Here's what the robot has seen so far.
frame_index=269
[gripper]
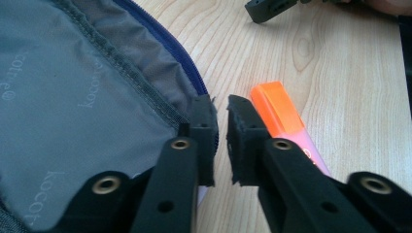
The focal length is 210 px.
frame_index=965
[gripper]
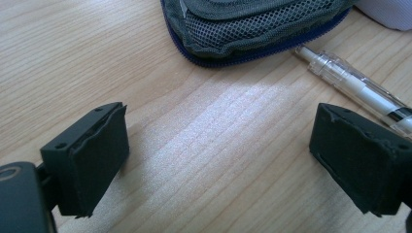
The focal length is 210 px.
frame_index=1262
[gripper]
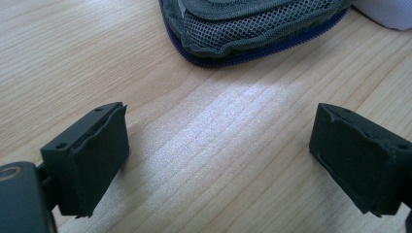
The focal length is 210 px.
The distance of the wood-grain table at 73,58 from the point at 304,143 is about 132 mm.
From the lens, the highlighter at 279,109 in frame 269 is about 143 mm away.
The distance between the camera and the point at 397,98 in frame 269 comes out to 186 mm.
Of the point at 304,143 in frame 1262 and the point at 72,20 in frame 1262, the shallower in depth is the point at 304,143 in frame 1262.
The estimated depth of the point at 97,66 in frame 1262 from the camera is 117 mm.
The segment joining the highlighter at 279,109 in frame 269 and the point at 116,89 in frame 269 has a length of 105 mm.
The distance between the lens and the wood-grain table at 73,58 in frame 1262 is 119 mm.
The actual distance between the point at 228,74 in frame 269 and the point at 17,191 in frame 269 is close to 146 mm.
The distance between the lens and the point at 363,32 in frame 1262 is 130 mm.
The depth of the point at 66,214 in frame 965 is 64 mm.
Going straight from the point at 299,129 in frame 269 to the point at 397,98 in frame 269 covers 123 mm.
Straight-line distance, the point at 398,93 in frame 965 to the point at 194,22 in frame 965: 115 mm.
